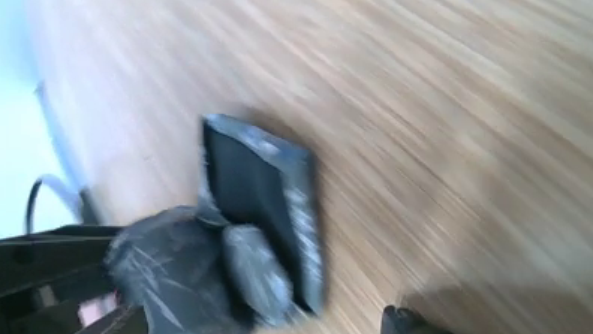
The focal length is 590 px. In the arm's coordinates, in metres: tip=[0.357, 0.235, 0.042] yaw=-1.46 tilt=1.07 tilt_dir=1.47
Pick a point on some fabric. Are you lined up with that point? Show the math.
Fabric: at (165, 261)
Where the gripper would land if lowered straight down: (361, 276)
Gap right in the image ~ -0.062 m
Gap up in the image ~ -0.027 m (measured in the arm's xy plane; from this camera angle, the point appears above the landing spot)
Image right, in the arm's axes = (cos(yaw), sin(yaw)) = (cos(-1.46), sin(-1.46)) = (0.111, -0.994)
Image up, in the arm's axes = (-sin(yaw), cos(yaw)) = (0.994, 0.111)
Move = gap right * image right + gap up * image up = -0.062 * (0.111, -0.994) + (-0.027) * (0.994, 0.111) = (-0.034, 0.059) m
Goal = tip + move = (0.357, 0.235) + (-0.034, 0.059) = (0.323, 0.294) m
Length of the move = sqrt((-0.034)**2 + 0.059**2) = 0.068 m
Lined up (within 0.02 m)? 0.068 >= 0.02, so no
